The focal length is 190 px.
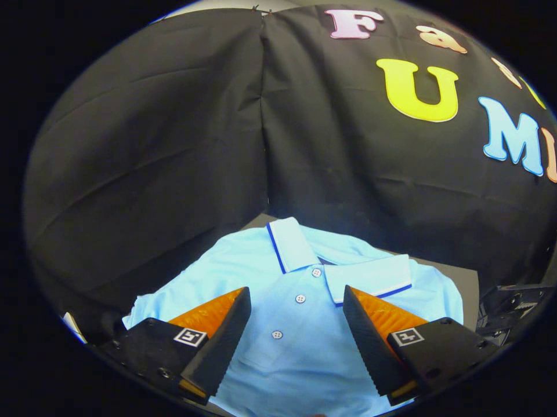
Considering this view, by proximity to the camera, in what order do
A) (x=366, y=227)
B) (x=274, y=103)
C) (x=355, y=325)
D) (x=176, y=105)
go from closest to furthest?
(x=355, y=325) < (x=176, y=105) < (x=274, y=103) < (x=366, y=227)

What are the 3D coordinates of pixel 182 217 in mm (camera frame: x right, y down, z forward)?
(-346, 33, 620)

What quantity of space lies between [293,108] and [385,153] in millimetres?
397

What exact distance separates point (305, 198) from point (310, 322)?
718 millimetres

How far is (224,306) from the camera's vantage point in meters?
0.110

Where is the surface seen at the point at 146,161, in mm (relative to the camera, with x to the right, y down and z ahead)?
(-419, -172, 473)

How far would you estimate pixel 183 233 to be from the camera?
0.641 metres

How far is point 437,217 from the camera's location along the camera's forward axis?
0.544 m

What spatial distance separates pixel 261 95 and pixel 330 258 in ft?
2.421

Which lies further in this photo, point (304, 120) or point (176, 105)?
point (304, 120)

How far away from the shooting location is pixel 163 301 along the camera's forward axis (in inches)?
6.64

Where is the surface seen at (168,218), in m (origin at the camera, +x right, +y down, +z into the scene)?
(-0.386, 0.033, 0.584)

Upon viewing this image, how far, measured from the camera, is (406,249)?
2.241ft

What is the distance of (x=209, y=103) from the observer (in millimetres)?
535

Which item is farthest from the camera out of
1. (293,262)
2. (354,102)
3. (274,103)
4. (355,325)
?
(274,103)

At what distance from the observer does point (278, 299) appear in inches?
6.33

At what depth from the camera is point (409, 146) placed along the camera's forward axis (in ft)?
1.716

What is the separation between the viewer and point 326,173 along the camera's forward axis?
0.739m

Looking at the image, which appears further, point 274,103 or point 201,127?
point 274,103

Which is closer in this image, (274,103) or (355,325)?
(355,325)

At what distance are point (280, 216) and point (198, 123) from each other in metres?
0.605

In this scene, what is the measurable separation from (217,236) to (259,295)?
0.620 m

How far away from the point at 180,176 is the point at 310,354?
63.8cm
